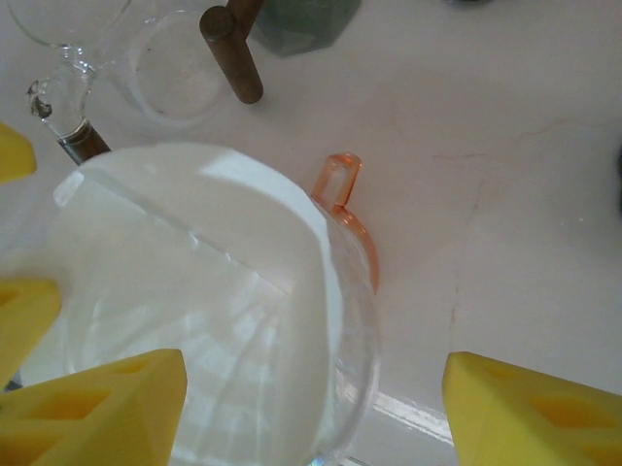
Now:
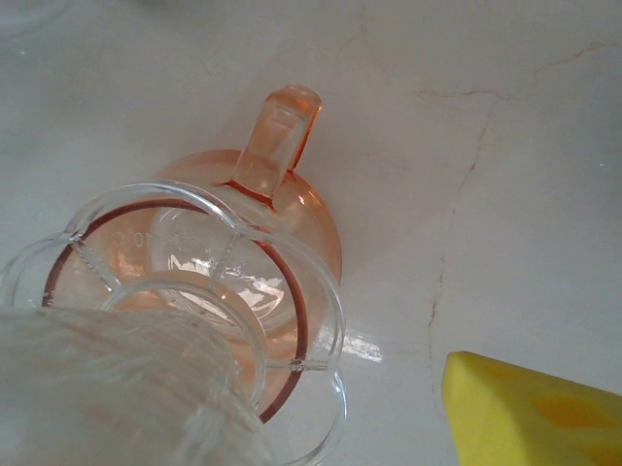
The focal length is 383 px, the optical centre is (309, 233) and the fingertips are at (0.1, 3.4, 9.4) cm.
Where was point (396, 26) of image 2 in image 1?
[414, 115]
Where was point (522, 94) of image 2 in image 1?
[507, 155]
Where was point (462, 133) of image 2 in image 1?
[465, 183]
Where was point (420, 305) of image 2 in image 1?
[442, 310]
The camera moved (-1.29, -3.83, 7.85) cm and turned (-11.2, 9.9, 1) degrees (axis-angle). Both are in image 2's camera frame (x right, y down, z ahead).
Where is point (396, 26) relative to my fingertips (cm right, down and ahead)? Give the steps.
In image 1: (414, 115)
Lens distortion: small
With the camera's turn undone = (414, 115) rotated by (11.2, -9.9, -1) degrees = (348, 31)
Disparity in x = 348 - 396 = -48 px
Pixels from centre = 348 - 309 = 39 px
Depth = (focal length · move right - pixels from centre · move ahead) / disparity = (383 · (-1.29) - 39 · 7.85) / (-48) = (-494.07 - 306.15) / (-48) = -800.22 / (-48) = 16.7 cm
Right of the camera = (x - centre x) · depth / focal length = (396 - 309) · 16.7 / 383 = 3.8 cm
Down from the camera = (y - centre y) · depth / focal length = (26 - 233) · 16.7 / 383 = -9.0 cm
From the fingertips = (right, down, depth) - fingertips = (3.8, -9.0, 16.7) - (0.1, 3.4, 9.4) = (3.7, -12.4, 7.3) cm
Is that point where the fingertips would close? no
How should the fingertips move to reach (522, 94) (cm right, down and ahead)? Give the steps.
In image 1: (507, 155)
Lens distortion: small
With the camera's turn undone = (507, 155) rotated by (11.2, -9.9, -1) degrees = (436, 78)
Disparity in x = 436 - 522 = -86 px
Pixels from centre = 436 - 309 = 127 px
Depth = (focal length · move right - pixels from centre · move ahead) / disparity = (383 · (-1.29) - 127 · 7.85) / (-86) = (-494.07 - 996.95) / (-86) = -1491.02 / (-86) = 17.3 cm
Right of the camera = (x - centre x) · depth / focal length = (522 - 309) · 17.3 / 383 = 9.6 cm
Down from the camera = (y - centre y) · depth / focal length = (94 - 233) · 17.3 / 383 = -6.3 cm
From the fingertips = (right, down, depth) - fingertips = (9.6, -6.3, 17.3) - (0.1, 3.4, 9.4) = (9.5, -9.7, 7.9) cm
Is that point where the fingertips would close? no
